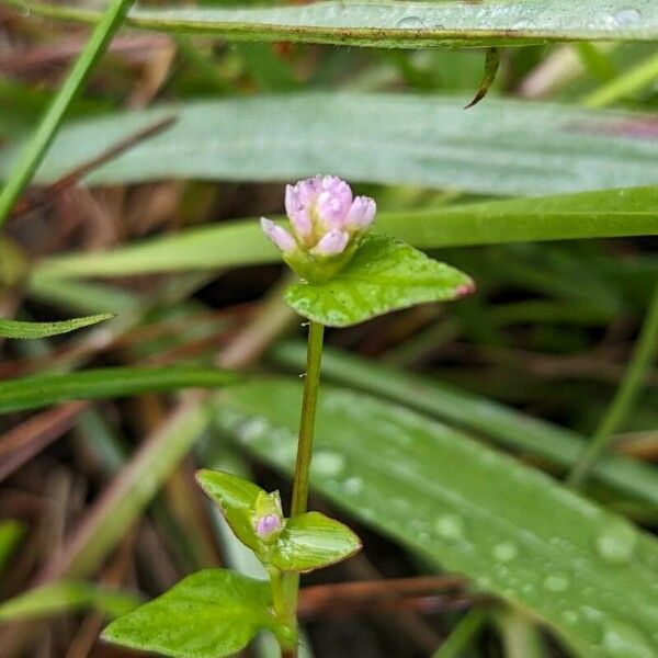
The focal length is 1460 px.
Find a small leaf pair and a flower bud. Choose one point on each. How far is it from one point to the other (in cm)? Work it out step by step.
Small leaf pair: at (278, 530), depth: about 11.6 cm
Flower bud: at (320, 226), depth: about 11.6 cm
Offset across the image: about 2.4 cm
Depth offset = 11.6 - 11.6 = 0.0 cm
Straight-line distance = sqrt(offset across the image^2 + depth offset^2) = sqrt(2.4^2 + 0.0^2) = 2.4 cm
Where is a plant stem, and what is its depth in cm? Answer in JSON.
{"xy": [305, 458], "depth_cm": 12.1}
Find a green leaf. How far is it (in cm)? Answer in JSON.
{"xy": [377, 285], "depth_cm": 11.2}
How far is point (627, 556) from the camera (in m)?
0.14
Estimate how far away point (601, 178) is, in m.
0.16
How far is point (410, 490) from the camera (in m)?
0.16
